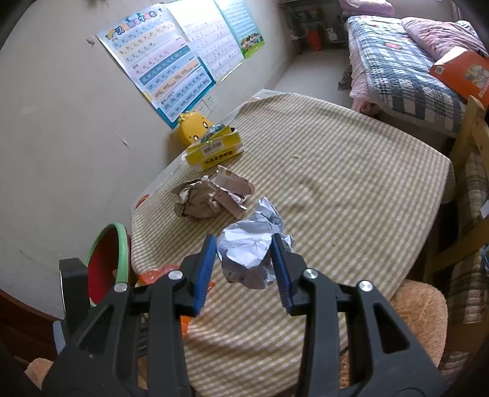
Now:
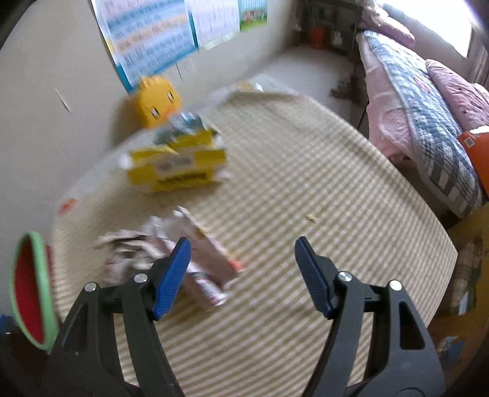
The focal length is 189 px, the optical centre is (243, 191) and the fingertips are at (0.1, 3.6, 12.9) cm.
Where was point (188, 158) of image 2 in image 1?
[219, 142]
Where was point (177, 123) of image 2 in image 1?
[210, 130]
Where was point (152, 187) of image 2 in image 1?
[202, 167]
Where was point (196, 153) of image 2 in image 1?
[223, 138]
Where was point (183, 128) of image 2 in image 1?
[214, 131]
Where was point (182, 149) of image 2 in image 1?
[215, 139]
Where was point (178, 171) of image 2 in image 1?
[215, 151]
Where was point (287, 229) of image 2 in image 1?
[281, 165]
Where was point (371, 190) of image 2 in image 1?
[339, 131]
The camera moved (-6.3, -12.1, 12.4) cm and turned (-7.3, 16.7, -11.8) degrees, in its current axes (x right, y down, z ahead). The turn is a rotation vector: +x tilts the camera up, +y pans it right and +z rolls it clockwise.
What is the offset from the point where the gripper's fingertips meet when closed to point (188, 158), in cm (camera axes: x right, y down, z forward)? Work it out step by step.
In image 1: (219, 142)
Lens distortion: small
Without the rotation = (219, 142) rotated by (7.3, -16.7, 11.8) degrees = (172, 100)
Disparity in y = 100 - 158 = -58 px
Pixels from centre = 100 - 191 = -91 px
Depth = (focal length * move down - pixels from centre * move ahead) / disparity = (189 * (-12.1) - (-91) * 12.4) / (-58) = (-2286.9 - (-1128.4)) / (-58) = -1158.5 / (-58) = 20.0 cm
Right of the camera: about -6.1 cm
Down from the camera: about -3.7 cm
From the fingertips = (right, down, depth) - fingertips = (-6.1, -3.7, 20.0) - (0.1, 3.6, 12.9) = (-6.2, -7.3, 7.1) cm
Between the fingers? no
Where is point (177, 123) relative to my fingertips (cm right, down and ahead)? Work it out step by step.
In image 1: (210, 130)
Lens distortion: small
Without the rotation = (210, 130) rotated by (7.3, -16.7, 11.8) degrees = (164, 82)
Disparity in y = 82 - 123 = -41 px
Pixels from centre = 82 - 191 = -109 px
Depth = (focal length * move down - pixels from centre * move ahead) / disparity = (189 * (-12.1) - (-109) * 12.4) / (-41) = (-2286.9 - (-1351.6)) / (-41) = -935.3 / (-41) = 22.8 cm
Right of the camera: about -8.8 cm
Down from the camera: about -9.1 cm
From the fingertips = (right, down, depth) - fingertips = (-8.8, -9.1, 22.8) - (0.1, 3.6, 12.9) = (-8.9, -12.7, 9.9) cm
Between the fingers? no
